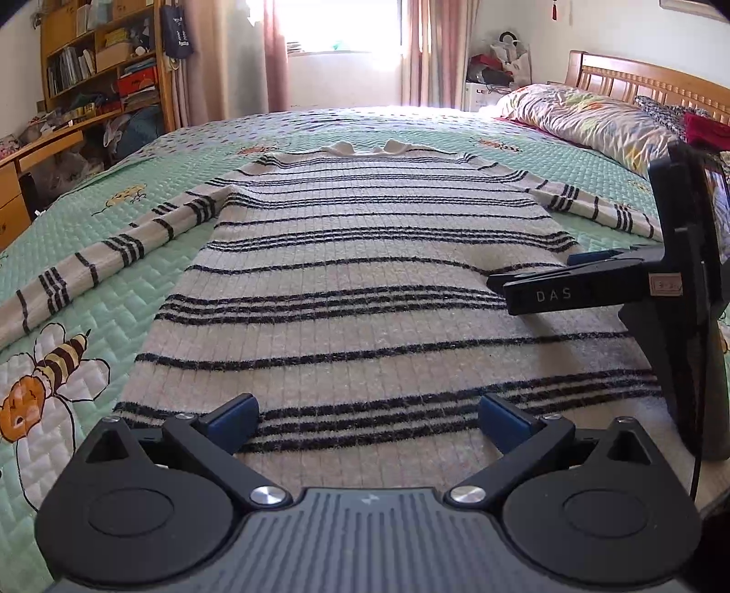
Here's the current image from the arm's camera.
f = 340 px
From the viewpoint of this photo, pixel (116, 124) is 143.5 cm away.
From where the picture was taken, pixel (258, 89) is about 180.1 cm away.
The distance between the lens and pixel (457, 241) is 28.3 cm.
